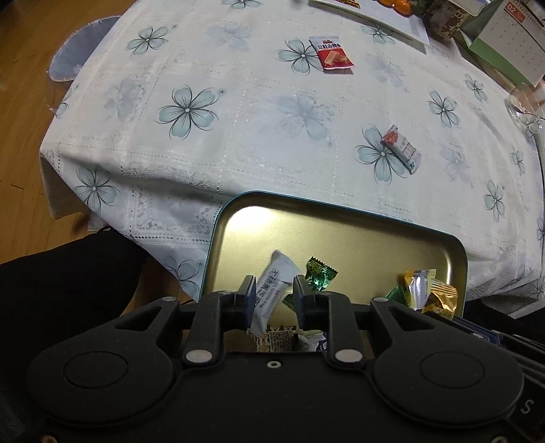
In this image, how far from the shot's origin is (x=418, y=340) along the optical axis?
0.061 m

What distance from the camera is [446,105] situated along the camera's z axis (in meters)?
0.335

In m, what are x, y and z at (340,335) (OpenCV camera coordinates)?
(0.020, 0.035, 0.071)

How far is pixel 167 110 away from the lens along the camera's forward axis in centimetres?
27.7

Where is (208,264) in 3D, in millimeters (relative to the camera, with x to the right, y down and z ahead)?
(-63, 40, 230)

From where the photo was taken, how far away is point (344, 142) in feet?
0.969

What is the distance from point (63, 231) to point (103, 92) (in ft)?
1.521

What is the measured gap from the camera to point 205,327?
0.248 feet

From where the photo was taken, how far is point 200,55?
0.966 feet

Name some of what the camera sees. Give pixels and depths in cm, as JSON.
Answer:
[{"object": "red wafer packet", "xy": [331, 55], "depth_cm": 30.6}, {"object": "small white-and-orange packet", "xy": [401, 149], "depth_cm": 29.1}, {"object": "desk", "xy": [239, 102], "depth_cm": 28.8}, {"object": "gold tin tray", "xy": [340, 238], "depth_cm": 27.1}, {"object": "green candy", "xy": [319, 274], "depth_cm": 25.2}, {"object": "white sesame-crisp packet", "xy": [272, 290], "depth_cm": 23.6}]

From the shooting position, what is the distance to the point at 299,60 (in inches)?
12.20

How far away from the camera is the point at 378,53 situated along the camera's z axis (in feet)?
1.087

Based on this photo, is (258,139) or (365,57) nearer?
(258,139)

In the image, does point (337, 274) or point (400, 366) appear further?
point (337, 274)

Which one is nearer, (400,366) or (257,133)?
(400,366)

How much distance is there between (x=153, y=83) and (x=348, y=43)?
0.307 meters

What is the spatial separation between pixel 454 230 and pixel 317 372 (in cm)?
34.7

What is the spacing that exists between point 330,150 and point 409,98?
184 mm
